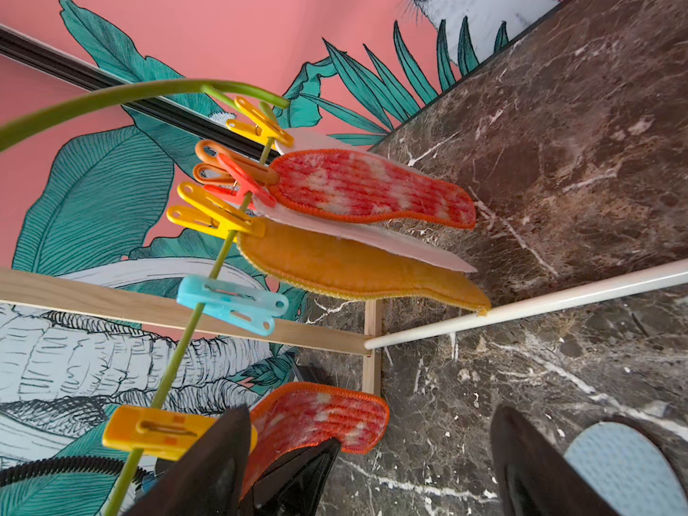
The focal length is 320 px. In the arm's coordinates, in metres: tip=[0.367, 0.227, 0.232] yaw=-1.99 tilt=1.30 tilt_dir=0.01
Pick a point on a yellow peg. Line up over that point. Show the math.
Yellow peg: at (152, 432)
Where the gripper would land: (662, 451)
Offset right in the image ≈ -0.082 m
Offset up in the image ≈ 0.000 m
Image right, in the arm's axes = (cos(yaw), sin(yaw)) = (cos(-1.99), sin(-1.99)) = (-0.407, -0.913)
Image up, in the arm's axes = (-sin(yaw), cos(yaw)) = (0.913, -0.407)
Move = offset right * image right + offset up * image up = -0.082 * (-0.407, -0.913) + 0.000 * (0.913, -0.407) = (0.033, 0.075) m
New position = tip + move = (0.367, 0.227) + (0.033, 0.075) = (0.400, 0.302) m
Distance to move = sqrt(0.033^2 + 0.075^2) = 0.082 m
Lined up already (within 0.02 m)? 0.082 >= 0.02, so no
